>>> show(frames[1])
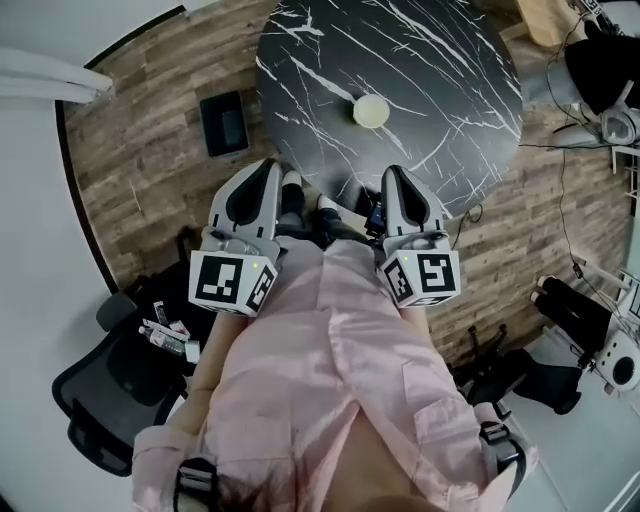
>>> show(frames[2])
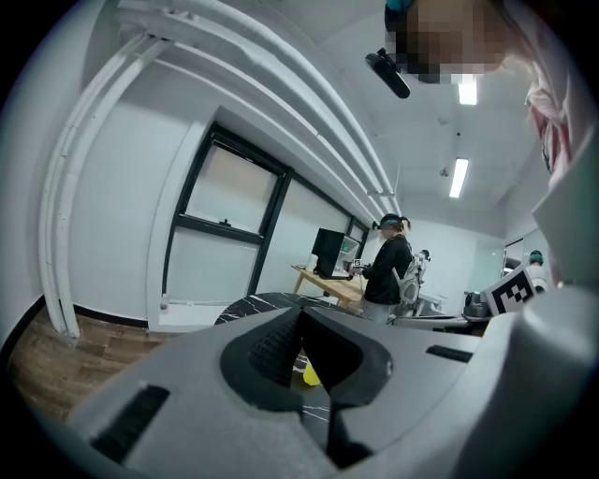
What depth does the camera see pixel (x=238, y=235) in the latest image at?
1.34 metres

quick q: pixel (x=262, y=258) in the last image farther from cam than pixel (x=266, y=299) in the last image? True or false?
true

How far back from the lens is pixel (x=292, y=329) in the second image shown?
0.09 metres

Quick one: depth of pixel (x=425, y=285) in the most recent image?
2.85 metres

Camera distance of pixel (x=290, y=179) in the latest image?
1.57 metres

